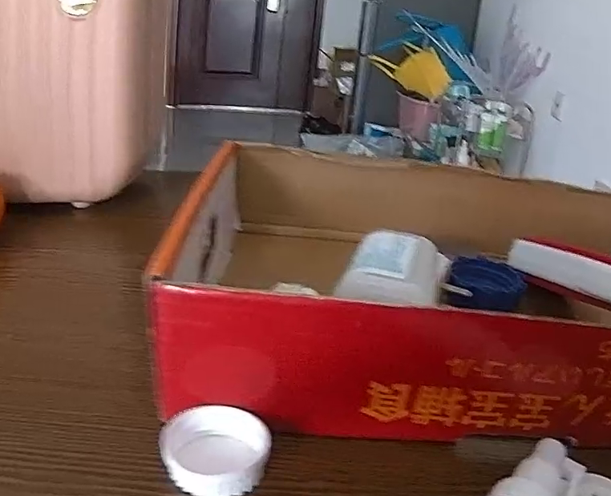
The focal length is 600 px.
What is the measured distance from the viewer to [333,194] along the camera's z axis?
1.442ft

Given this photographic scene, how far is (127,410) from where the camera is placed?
0.257 m

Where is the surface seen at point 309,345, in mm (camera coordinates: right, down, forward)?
(1, 37, 226)

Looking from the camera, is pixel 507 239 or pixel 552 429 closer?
pixel 552 429

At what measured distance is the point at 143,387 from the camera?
272 mm

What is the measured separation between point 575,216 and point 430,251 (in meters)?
0.214

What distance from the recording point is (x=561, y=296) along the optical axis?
400 millimetres

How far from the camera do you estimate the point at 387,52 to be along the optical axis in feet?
9.093

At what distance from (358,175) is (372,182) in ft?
0.039

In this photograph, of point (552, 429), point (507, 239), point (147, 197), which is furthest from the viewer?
point (147, 197)

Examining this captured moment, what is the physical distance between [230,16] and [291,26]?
0.480m

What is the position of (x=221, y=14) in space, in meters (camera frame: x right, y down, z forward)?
(-0.664, -1.864, 4.452)

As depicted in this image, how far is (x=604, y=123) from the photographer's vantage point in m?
1.457

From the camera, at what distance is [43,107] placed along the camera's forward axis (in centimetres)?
43.2

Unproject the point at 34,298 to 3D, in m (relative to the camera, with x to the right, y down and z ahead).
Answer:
(-0.168, 0.025, 0.345)

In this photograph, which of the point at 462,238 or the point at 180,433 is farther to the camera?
the point at 462,238

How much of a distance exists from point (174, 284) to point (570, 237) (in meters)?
0.343

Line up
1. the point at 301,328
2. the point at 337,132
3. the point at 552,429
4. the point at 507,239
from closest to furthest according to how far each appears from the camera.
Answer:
1. the point at 301,328
2. the point at 552,429
3. the point at 507,239
4. the point at 337,132

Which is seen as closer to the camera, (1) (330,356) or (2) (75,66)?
(1) (330,356)

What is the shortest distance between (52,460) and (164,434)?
0.054m

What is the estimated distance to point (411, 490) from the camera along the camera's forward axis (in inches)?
8.78

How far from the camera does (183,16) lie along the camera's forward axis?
4452 mm

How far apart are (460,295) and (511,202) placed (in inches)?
4.64
